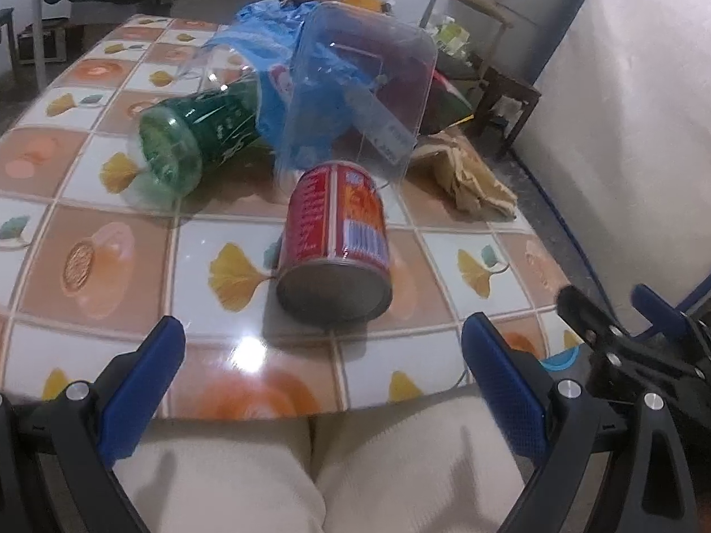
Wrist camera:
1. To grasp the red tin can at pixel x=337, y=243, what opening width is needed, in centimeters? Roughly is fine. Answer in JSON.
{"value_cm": 6}
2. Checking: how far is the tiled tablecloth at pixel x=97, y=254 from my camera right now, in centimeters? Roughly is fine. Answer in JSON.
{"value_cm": 19}
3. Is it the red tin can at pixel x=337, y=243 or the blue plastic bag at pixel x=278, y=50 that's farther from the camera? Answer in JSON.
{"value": "blue plastic bag"}
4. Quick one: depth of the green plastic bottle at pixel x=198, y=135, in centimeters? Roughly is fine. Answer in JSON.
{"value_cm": 22}
